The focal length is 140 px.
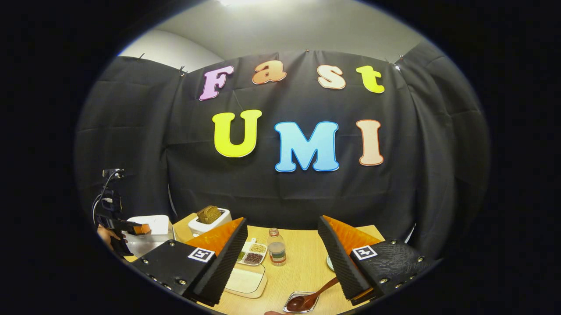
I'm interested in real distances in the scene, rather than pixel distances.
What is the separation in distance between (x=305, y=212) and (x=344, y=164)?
388 millimetres

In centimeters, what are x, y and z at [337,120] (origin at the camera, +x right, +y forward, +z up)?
(32.3, 75.8, 26.5)

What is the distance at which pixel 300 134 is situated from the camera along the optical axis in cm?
79.2

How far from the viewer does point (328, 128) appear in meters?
0.768

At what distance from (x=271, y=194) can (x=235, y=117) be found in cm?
58.9

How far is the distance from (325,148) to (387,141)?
409mm

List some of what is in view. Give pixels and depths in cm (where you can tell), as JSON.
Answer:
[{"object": "wooden table", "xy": [307, 267]}, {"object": "toaster", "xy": [220, 221], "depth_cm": 51.8}, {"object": "bottle", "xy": [277, 247], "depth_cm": 38.5}, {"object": "white container", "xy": [245, 280]}, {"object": "divided grain tray", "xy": [253, 253], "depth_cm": 48.3}, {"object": "small clear dish", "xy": [306, 293]}]

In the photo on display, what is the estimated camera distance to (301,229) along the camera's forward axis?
2.534 feet

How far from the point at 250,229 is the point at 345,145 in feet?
2.478

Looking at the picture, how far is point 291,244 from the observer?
553 millimetres

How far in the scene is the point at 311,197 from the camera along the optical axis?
77.0cm

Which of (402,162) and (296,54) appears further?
(296,54)

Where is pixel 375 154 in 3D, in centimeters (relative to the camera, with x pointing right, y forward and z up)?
(54.8, 71.0, 3.9)

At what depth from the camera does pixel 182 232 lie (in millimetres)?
561

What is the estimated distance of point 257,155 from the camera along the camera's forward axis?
821 mm

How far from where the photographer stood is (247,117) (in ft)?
2.720
